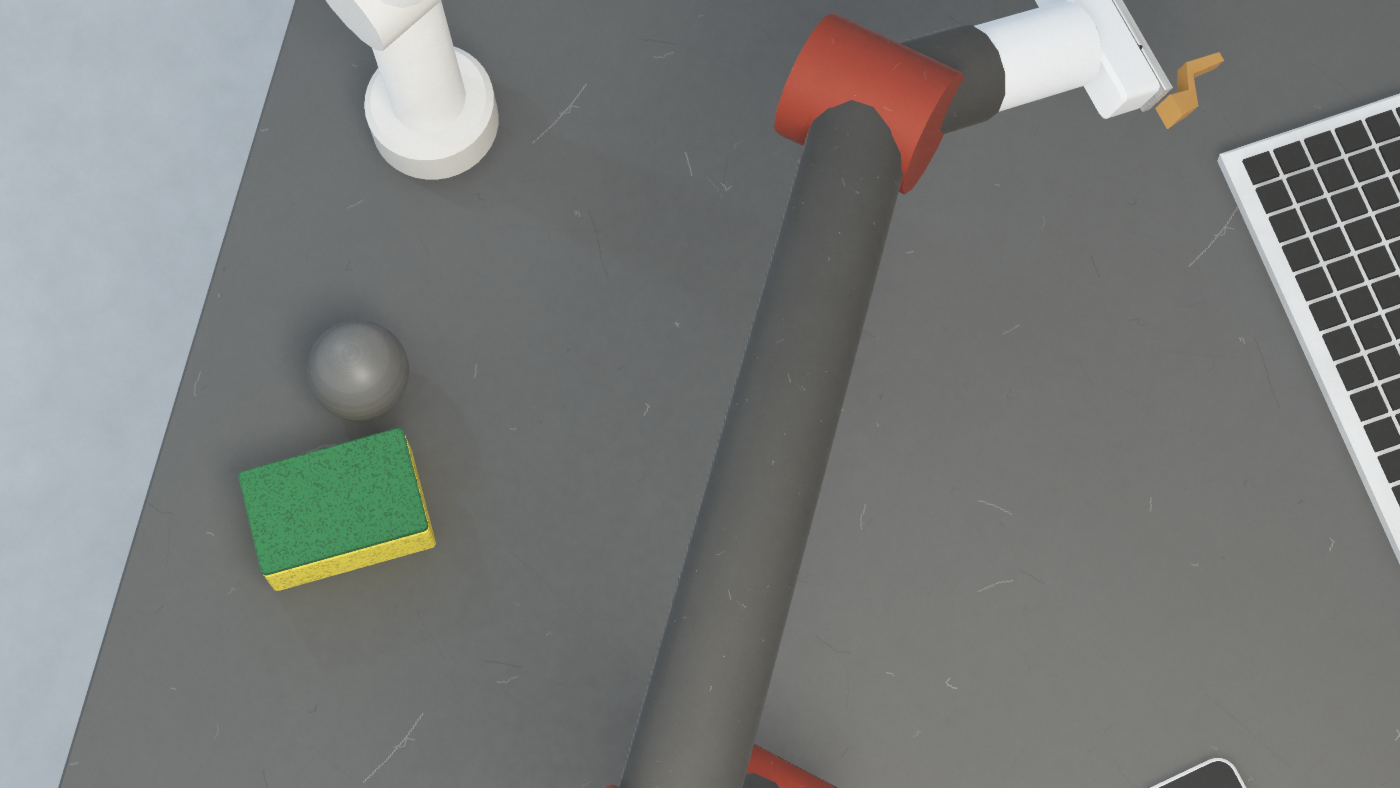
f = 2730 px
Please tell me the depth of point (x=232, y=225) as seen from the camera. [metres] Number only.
1.59
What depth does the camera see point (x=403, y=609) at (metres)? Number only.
1.51
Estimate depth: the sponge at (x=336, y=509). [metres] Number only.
1.49
